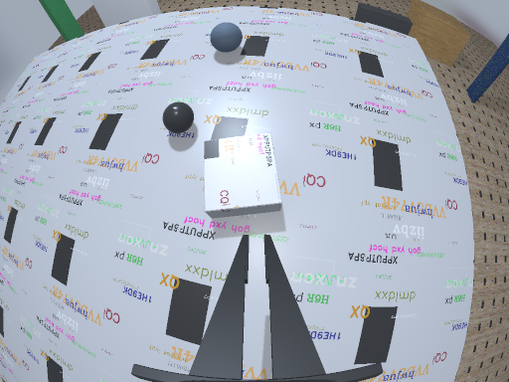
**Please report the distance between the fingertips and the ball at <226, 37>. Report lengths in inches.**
12.8in

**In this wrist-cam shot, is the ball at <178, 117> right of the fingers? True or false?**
False

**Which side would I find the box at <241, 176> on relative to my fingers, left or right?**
Left

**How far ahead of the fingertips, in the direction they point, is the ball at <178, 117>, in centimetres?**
15.4cm

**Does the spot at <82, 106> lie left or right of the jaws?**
Left

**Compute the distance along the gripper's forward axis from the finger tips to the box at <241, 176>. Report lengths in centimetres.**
9.2cm

